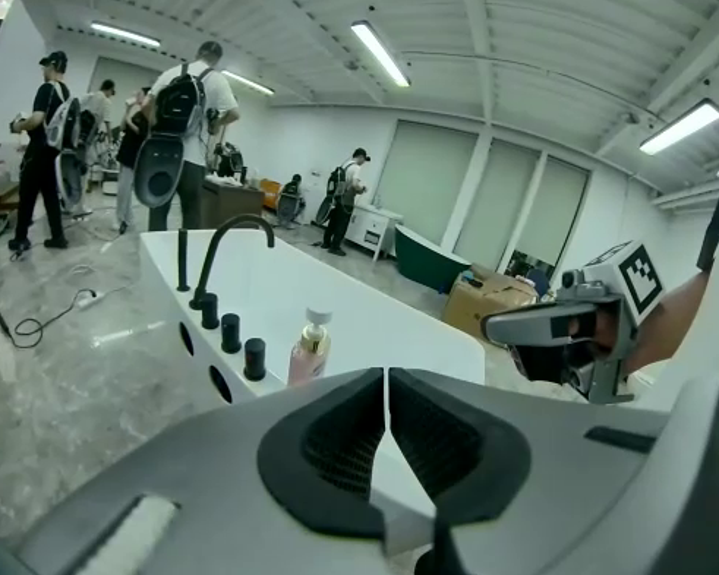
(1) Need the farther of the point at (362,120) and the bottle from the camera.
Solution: the point at (362,120)
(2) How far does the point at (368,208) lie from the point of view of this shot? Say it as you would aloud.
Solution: eleven feet
